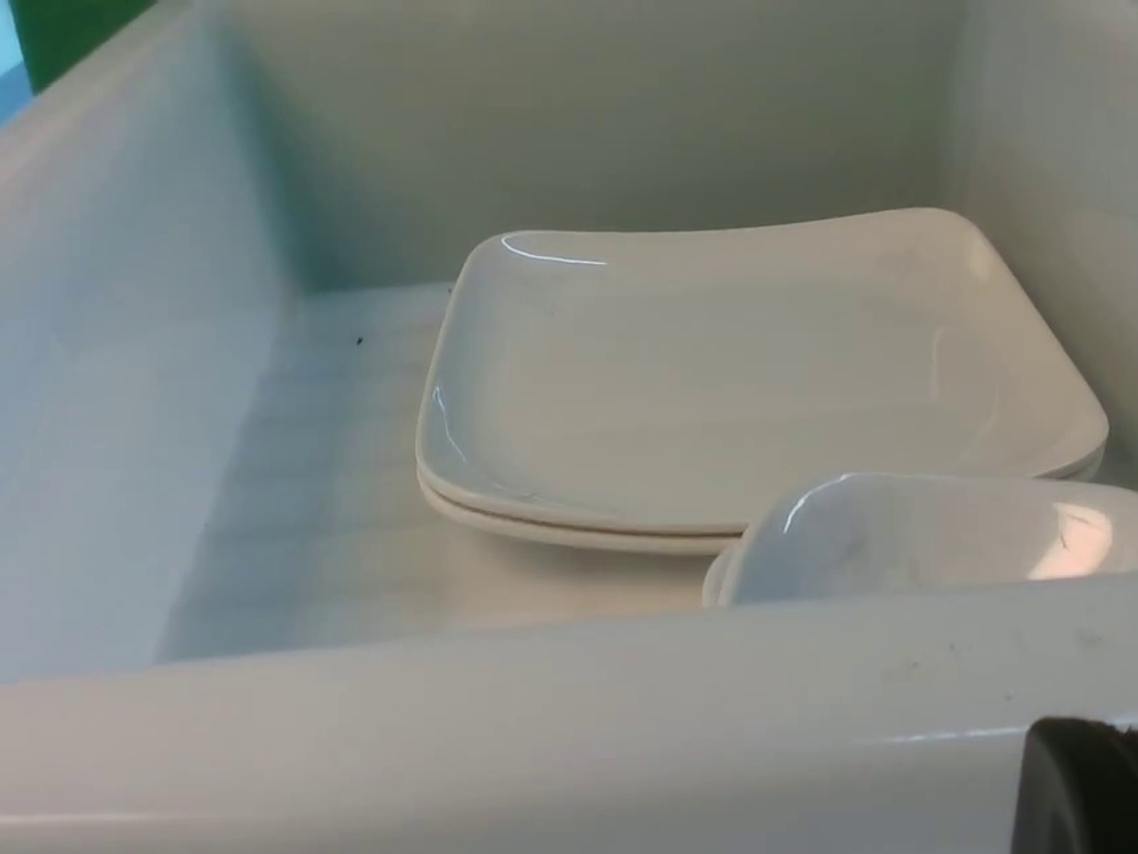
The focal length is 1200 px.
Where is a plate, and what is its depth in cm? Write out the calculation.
Location: (679, 371)
Edge pixels: (424, 395), (1067, 357)
Apparent size = sqrt((1067 - 424)^2 + (395 - 357)^2) = 644 px
Real size: about 23.9 cm
Distance = focal length * real size / apparent size = 1200 * 23.9 / 644 = 44.5 cm
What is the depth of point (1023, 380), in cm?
44.4
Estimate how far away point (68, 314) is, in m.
0.34
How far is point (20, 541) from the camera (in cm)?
30.1
